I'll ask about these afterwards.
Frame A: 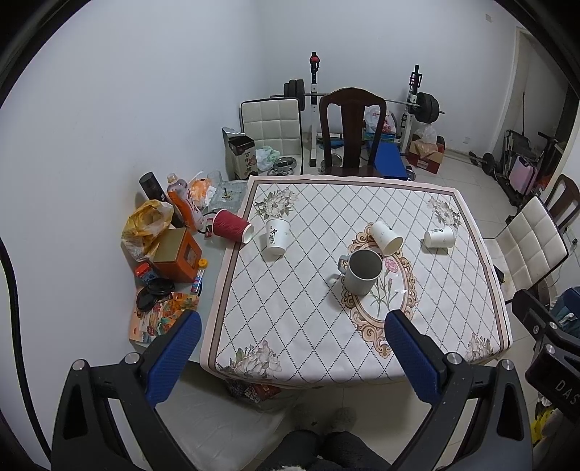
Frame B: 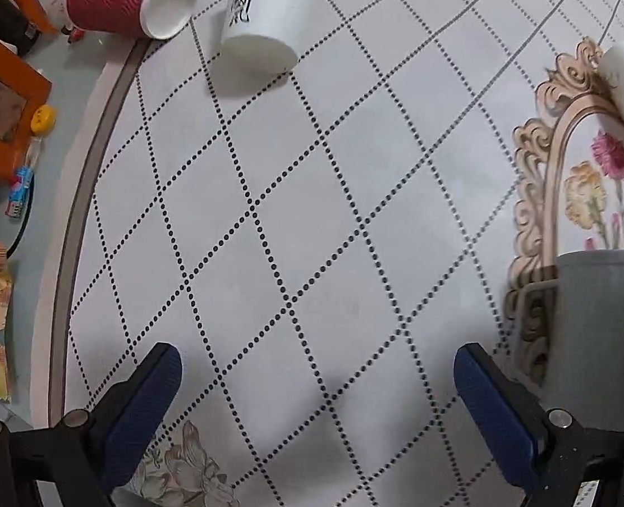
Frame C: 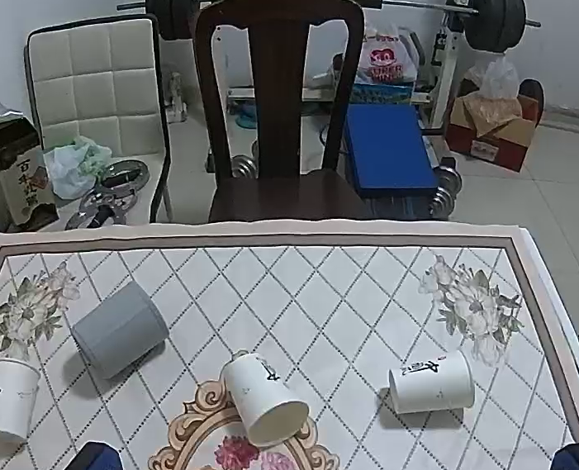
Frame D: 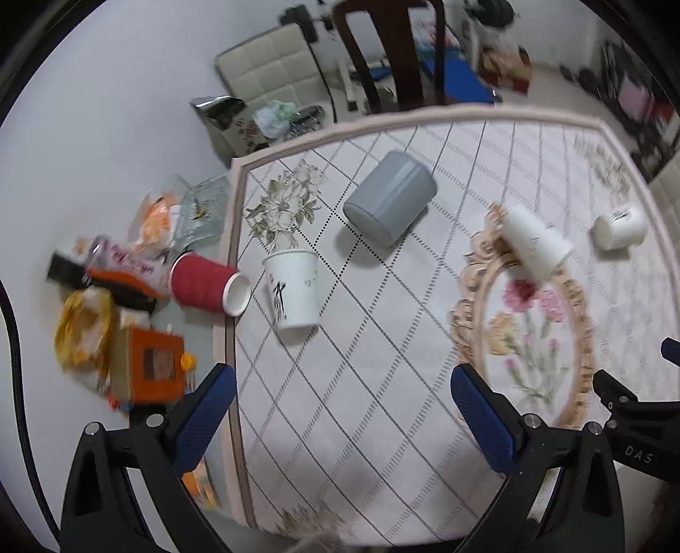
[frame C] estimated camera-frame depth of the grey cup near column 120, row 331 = 556mm
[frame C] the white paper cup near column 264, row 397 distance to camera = 499mm
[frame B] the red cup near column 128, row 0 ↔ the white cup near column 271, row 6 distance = 123mm
